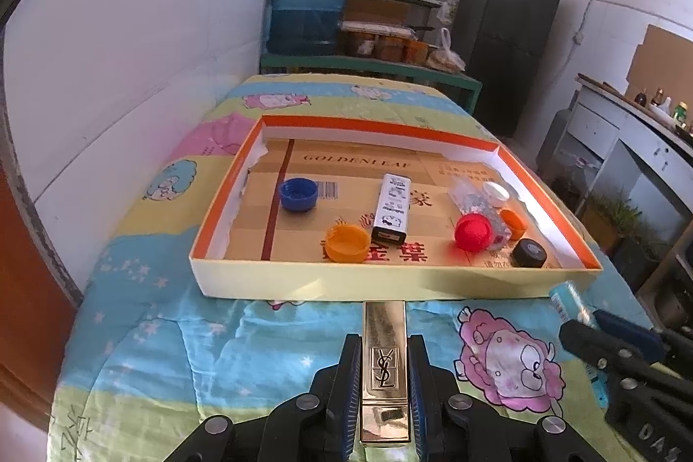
Seen from the wrist camera, is moving the blue cap located at (298, 194) toward the black cap located at (528, 253) a move to the right or to the left?
Answer:
right
To get the black cap located at (528, 253) over to the gold lipstick, would it have to move closer to the camera or farther from the camera?
Answer:
closer
To get to the gold lipstick, must the black cap located at (528, 253) move right or left in the picture?
Answer:
left
Which horizontal direction should the red cap located at (472, 232) be moved so that it is in the centre of the image, not off to one side?
Answer:
left
